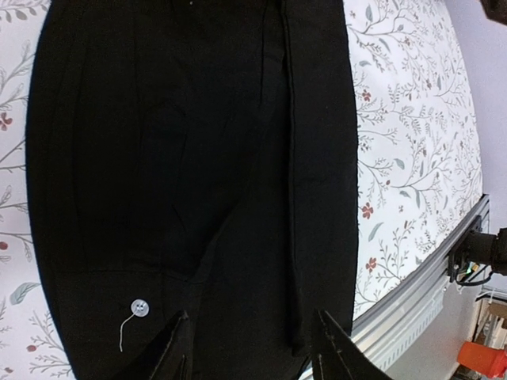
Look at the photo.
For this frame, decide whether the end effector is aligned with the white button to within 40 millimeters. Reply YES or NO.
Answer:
NO
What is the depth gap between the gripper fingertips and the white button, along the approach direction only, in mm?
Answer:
roughly 38 millimeters
